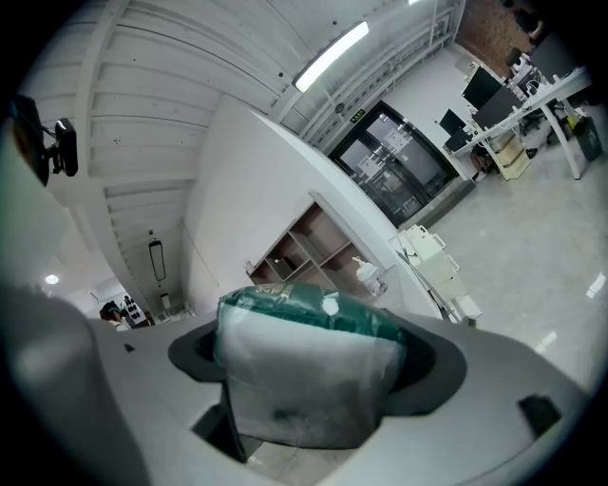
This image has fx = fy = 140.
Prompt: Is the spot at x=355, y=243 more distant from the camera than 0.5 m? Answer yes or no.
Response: yes

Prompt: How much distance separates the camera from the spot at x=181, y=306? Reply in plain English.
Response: Roughly 3.62 m.

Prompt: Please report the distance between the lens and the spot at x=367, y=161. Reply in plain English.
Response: Estimated at 2.94 m.

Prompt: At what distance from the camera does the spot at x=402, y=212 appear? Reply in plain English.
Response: It's about 2.84 m away.

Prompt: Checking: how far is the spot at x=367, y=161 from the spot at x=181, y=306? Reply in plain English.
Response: About 6.84 m.

